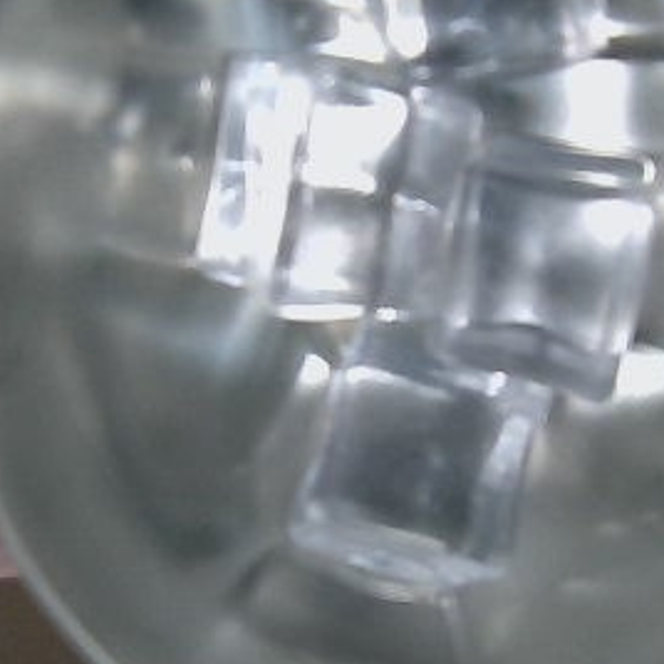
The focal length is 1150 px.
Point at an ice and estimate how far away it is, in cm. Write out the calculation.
Pixel: (410, 496)
Edges: (384, 587), (453, 364)
Apparent size = sqrt((453 - 384)**2 + (587 - 364)**2) = 233 px
Actual size ~ 2.4 cm
Distance = focal length * actual size / apparent size = 1150 * 2.4 / 233 = 11.8 cm
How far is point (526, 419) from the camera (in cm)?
11.7
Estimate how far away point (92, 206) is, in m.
0.116
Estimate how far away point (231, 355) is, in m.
0.119
